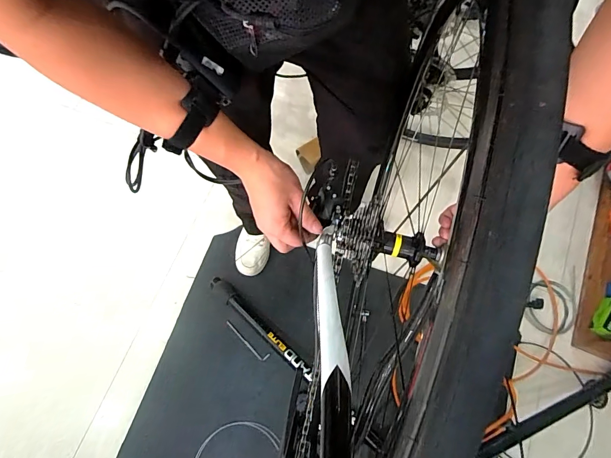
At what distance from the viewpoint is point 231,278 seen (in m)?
1.16

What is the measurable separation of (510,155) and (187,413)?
120.0 centimetres

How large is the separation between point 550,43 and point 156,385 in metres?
1.23

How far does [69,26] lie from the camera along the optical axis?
284 mm

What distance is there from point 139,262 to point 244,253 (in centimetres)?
33.5

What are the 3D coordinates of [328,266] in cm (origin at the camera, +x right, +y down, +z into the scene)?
(2.5, 4.1, 39.8)

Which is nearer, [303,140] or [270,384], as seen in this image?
[270,384]

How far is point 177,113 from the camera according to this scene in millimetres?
353

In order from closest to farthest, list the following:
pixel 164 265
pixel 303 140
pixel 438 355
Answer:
pixel 438 355
pixel 164 265
pixel 303 140

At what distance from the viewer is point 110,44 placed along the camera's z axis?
1.015 ft

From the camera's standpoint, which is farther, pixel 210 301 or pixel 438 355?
pixel 210 301

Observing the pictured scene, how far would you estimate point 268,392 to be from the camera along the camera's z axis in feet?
3.61

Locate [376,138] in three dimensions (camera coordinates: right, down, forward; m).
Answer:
(0.139, -0.178, 0.711)

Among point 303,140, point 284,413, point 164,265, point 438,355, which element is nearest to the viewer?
point 438,355

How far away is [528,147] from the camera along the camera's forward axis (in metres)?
0.13

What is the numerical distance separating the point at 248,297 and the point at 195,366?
26.0cm

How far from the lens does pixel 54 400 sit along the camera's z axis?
3.479ft

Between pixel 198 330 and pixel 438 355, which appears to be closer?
pixel 438 355

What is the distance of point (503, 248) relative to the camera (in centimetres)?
13.1

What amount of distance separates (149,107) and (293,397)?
546 millimetres

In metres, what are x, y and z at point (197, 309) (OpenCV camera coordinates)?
(-0.339, 0.253, 1.135)

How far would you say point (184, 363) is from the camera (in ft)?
3.63

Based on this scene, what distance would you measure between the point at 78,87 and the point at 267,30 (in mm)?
182
